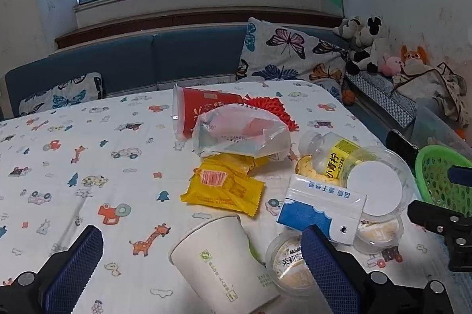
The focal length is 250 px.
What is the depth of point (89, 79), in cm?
121.2
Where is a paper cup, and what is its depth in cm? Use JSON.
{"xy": [212, 256], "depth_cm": 18.1}
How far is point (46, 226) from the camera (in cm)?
28.3
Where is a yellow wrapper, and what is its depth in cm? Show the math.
Pixel: (216, 185)
Edges: (192, 177), (261, 194)
Size in pixels = sqrt((261 - 192)^2 + (194 - 177)^2) = 71 px
True size: about 8.7 cm
Depth = focal length * true size / size in pixels = 250 * 8.7 / 71 = 30.6 cm
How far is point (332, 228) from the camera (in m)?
0.157
